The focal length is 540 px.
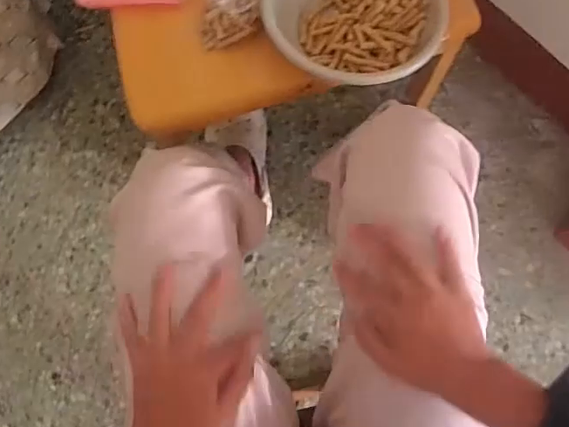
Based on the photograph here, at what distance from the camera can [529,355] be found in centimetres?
91.0

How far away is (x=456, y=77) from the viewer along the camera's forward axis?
1038mm

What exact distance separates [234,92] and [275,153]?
487 mm

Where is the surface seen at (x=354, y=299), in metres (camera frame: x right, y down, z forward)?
(0.061, 0.077, 0.469)

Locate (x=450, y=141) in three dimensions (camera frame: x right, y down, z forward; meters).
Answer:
(0.149, -0.062, 0.463)

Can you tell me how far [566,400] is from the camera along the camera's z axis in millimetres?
347

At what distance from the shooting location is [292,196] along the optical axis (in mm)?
1010

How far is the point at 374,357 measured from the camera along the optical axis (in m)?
0.45

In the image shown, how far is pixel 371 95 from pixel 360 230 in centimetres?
64.2

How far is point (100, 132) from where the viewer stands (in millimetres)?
1035

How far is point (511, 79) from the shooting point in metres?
1.01

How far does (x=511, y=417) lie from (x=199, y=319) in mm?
264

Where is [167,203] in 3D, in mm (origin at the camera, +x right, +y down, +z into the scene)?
(-97, -7, 438)

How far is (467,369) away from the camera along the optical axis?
1.305ft

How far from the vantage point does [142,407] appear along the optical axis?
42.2 centimetres
